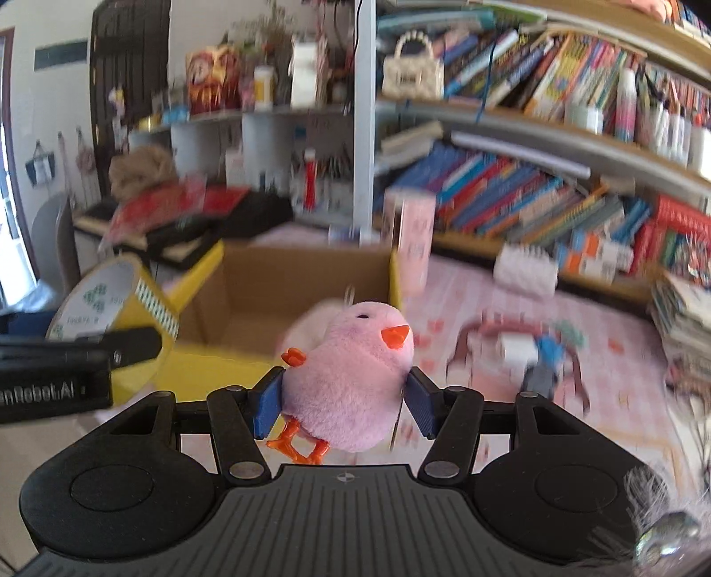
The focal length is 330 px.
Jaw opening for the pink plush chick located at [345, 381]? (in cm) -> 4.5
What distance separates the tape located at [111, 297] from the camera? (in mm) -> 185
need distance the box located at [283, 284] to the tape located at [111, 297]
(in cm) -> 27.5
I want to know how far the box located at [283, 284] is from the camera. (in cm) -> 44.9
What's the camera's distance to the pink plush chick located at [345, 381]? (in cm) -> 11.7
